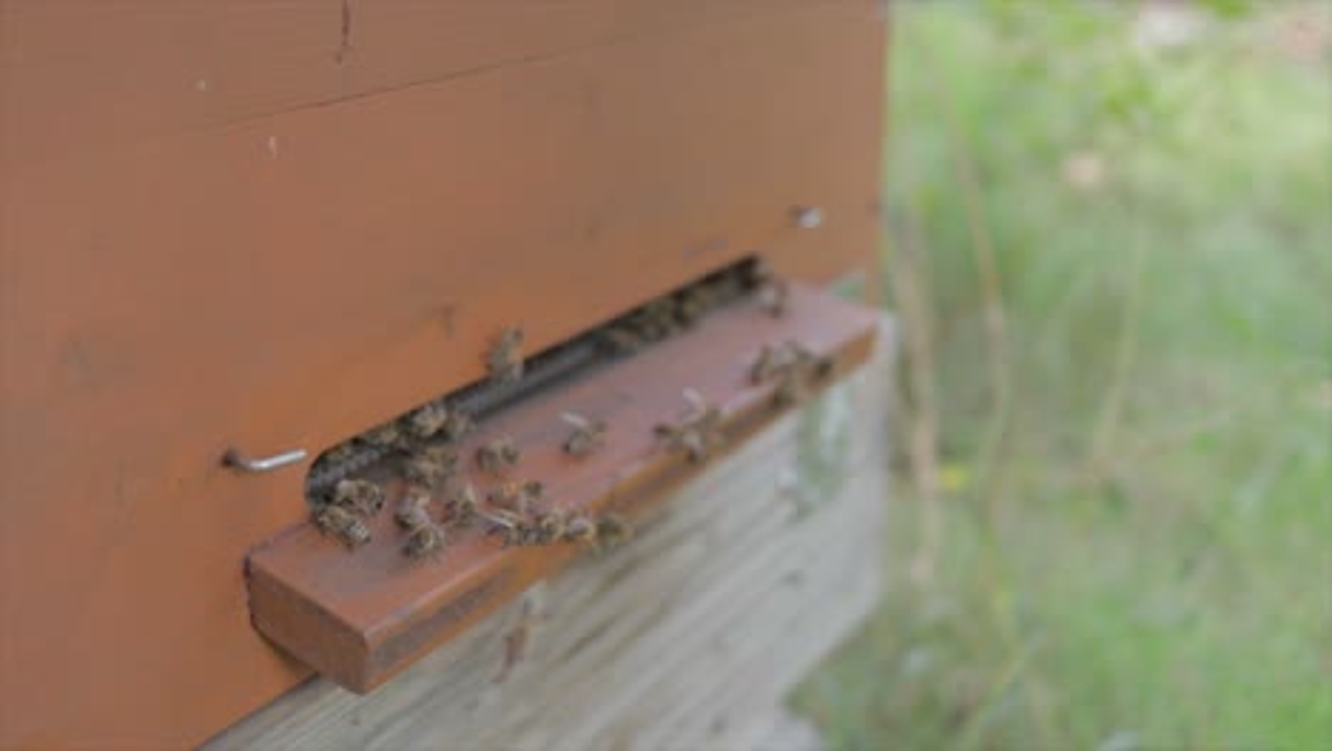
Depth to the wooden landing board edge, please. Roughly is fine. Reply in plain English.
=> 57 centimeters or so.
The point at [294, 41] vs the point at [693, 89], which is nearer the lens? Reply in plain English.
=> That's the point at [294, 41].
Let me know the depth of the point at [388, 189]. Roughly is fine. Reply in plain English.
=> 56 centimeters.
